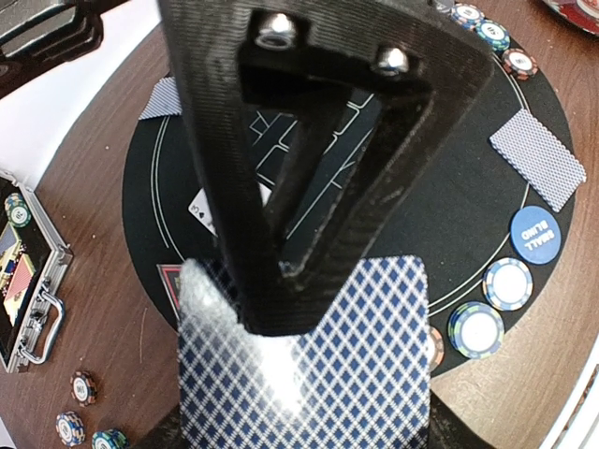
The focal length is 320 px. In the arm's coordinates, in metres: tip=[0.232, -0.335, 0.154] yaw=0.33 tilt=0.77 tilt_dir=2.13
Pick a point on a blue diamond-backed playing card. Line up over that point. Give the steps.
Blue diamond-backed playing card: pixel (343, 383)
Where the gripper would land: (311, 397)
Error right in the image ≈ 0.014 m
Error up in the image ≈ 0.009 m
Image right, in the arm's axes = (cos(yaw), sin(yaw)) = (cos(0.33), sin(0.33)) = (0.946, 0.324)
Image up, in the arm's axes = (-sin(yaw), cos(yaw)) = (-0.324, 0.946)
Move = error right × image right + error up × image up = 0.014 × (0.946, 0.324) + 0.009 × (-0.324, 0.946) = (0.010, 0.013) m
New position = tip + move = (0.232, -0.335) + (0.010, 0.013) = (0.242, -0.322) m
Length of the move = √(0.010² + 0.013²) = 0.016 m
Lined up before the move (within 0.02 m)? 0.016 < 0.02, so yes
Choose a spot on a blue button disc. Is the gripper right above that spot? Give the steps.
Blue button disc: pixel (535, 228)
Where the gripper would land: (311, 397)
Error right in the image ≈ 0.157 m
Error up in the image ≈ 0.092 m
Image right, in the arm's axes = (cos(yaw), sin(yaw)) = (cos(0.33), sin(0.33)) = (0.946, 0.324)
Image up, in the arm's axes = (-sin(yaw), cos(yaw)) = (-0.324, 0.946)
Move = error right × image right + error up × image up = 0.157 × (0.946, 0.324) + 0.092 × (-0.324, 0.946) = (0.119, 0.138) m
New position = tip + move = (0.232, -0.335) + (0.119, 0.138) = (0.351, -0.197) m
Length of the move = √(0.119² + 0.138²) = 0.182 m
Lined up (within 0.02 m)? 0.182 ≥ 0.02, so no
